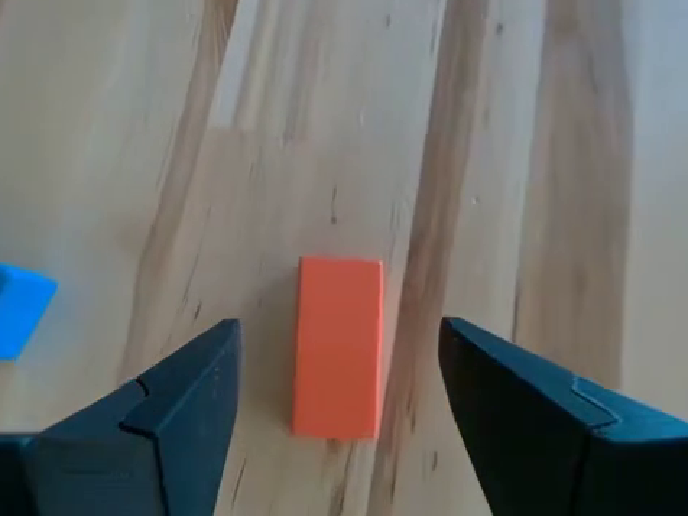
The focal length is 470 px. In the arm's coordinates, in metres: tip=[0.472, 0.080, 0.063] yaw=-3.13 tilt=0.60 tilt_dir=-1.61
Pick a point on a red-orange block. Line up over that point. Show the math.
Red-orange block: pixel (338, 344)
Where the gripper would land: (327, 347)
Offset right in the image ≈ 0.004 m
Offset up in the image ≈ 0.001 m
Image right, in the arm's axes = (cos(yaw), sin(yaw)) = (cos(-3.13), sin(-3.13)) = (-1.000, -0.012)
Image up, in the arm's axes = (-sin(yaw), cos(yaw)) = (0.012, -1.000)
Move = offset right × image right + offset up × image up = 0.004 × (-1.000, -0.012) + 0.001 × (0.012, -1.000) = (-0.004, -0.001) m
Target = tip + move = (0.472, 0.080) + (-0.004, -0.001) = (0.468, 0.079) m
Length of the move = √((-0.004)² + (-0.001)²) = 0.004 m
Lined up to begin with (within 0.02 m)? 0.004 < 0.02, so yes
